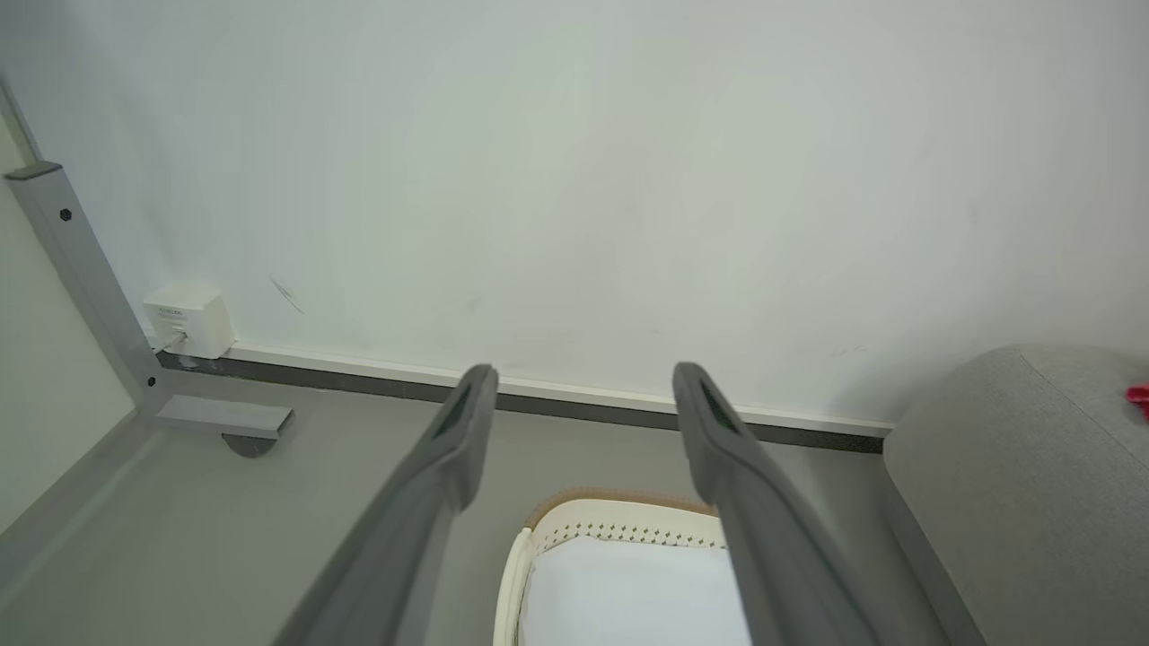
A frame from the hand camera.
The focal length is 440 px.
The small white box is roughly 102 millimeters across.
